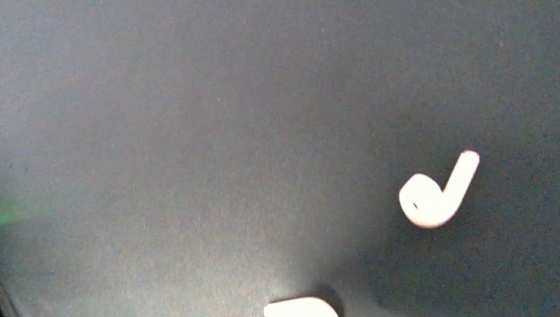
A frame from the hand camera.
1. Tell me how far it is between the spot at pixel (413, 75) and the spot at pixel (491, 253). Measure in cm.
7.0
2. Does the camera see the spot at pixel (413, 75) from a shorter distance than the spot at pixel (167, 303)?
yes
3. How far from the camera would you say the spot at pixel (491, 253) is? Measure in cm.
11.8
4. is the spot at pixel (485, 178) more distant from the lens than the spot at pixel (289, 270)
no
